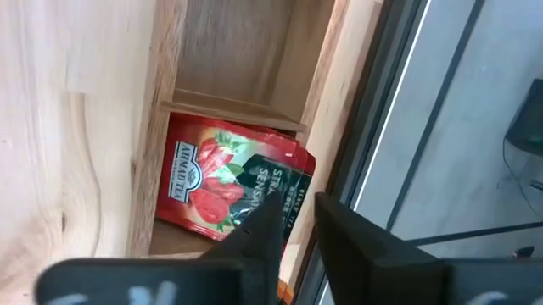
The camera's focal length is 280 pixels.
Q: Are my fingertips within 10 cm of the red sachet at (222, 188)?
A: yes
